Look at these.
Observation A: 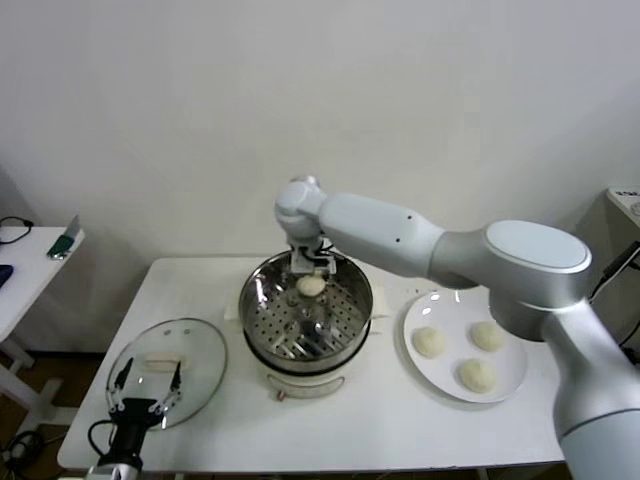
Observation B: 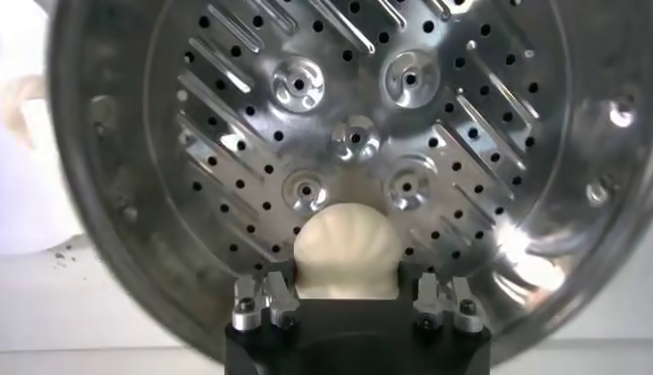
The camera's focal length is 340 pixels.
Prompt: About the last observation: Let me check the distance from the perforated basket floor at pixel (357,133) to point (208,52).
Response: 10.9 cm

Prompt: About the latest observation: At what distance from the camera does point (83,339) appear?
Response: 48.0 cm

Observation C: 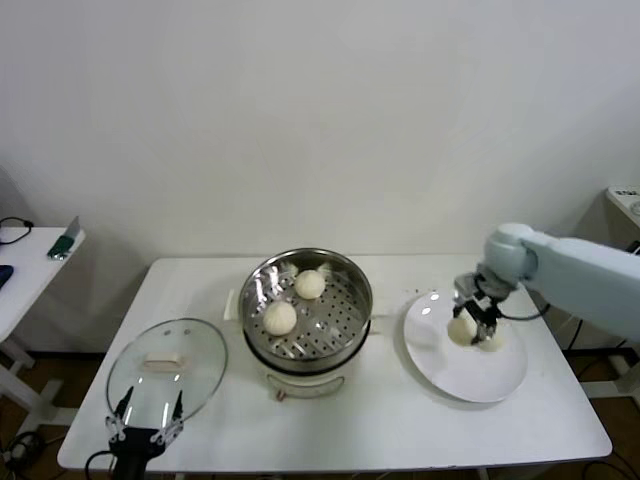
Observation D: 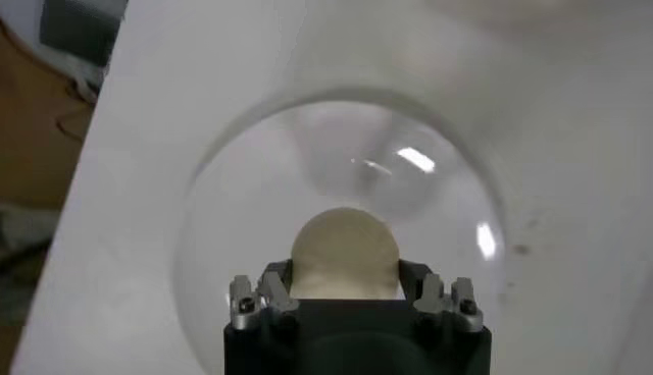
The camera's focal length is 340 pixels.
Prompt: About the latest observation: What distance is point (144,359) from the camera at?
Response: 34.0 cm

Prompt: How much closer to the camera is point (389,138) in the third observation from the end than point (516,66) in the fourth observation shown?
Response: 10.5 cm

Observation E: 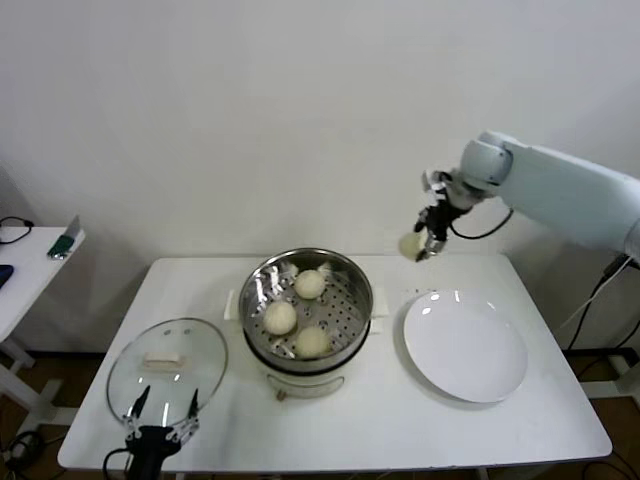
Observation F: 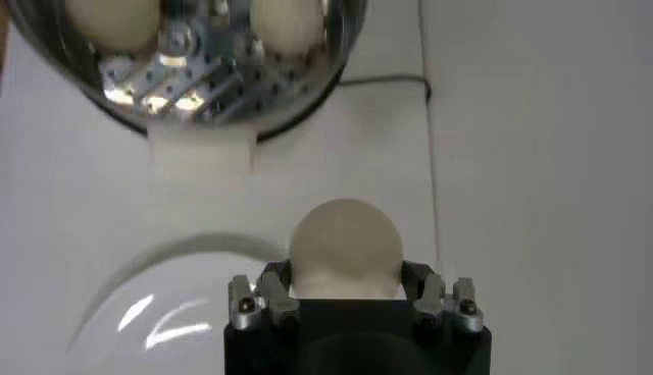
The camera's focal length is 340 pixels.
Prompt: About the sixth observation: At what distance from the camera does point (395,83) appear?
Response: 54.5 cm

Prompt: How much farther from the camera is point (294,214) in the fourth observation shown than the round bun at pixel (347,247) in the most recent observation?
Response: 11.9 cm

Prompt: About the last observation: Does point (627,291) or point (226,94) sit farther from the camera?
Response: point (627,291)

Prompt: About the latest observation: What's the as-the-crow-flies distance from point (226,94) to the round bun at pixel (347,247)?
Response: 22.2 cm

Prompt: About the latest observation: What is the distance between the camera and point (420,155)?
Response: 53.4 cm

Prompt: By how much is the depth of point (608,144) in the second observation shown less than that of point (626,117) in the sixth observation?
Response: 44.8 cm

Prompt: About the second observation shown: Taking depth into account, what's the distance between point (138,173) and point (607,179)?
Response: 27.6 cm

